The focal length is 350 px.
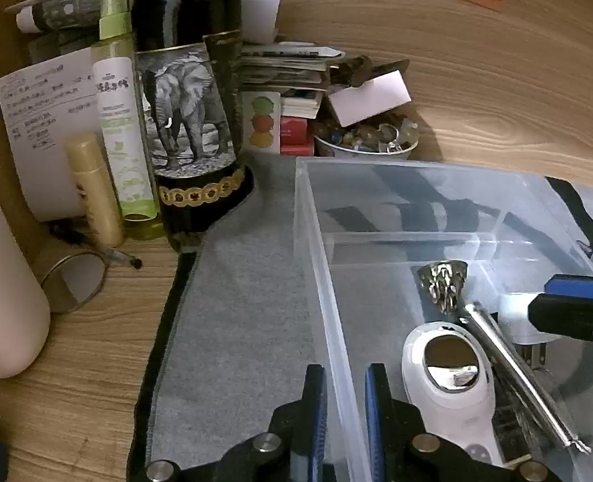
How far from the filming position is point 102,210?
0.261 meters

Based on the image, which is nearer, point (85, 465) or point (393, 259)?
point (85, 465)

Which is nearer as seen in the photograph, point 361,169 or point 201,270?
point 361,169

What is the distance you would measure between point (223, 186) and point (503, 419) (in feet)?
0.741

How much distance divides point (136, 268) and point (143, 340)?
0.072 m

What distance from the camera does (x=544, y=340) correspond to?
156 mm

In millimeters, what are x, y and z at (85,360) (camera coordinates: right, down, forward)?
(-146, 73, 197)

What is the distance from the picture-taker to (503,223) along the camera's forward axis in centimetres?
23.1

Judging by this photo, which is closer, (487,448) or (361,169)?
(487,448)

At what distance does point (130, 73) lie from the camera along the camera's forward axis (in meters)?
0.205

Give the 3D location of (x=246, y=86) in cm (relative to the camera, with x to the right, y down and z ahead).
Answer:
(-4.3, -12.4, 26.1)

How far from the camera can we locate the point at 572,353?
7.13 inches

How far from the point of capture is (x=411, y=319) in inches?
8.19

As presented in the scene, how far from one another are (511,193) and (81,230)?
37.3 centimetres

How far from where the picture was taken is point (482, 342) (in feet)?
0.554

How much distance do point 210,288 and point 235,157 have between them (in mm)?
90

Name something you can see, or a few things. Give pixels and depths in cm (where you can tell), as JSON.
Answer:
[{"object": "rod", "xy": [524, 375], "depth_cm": 14.9}, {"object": "clear plastic bin", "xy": [324, 284]}, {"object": "elephant label", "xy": [187, 90], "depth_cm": 18.6}]

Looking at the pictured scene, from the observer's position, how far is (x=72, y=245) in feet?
0.942
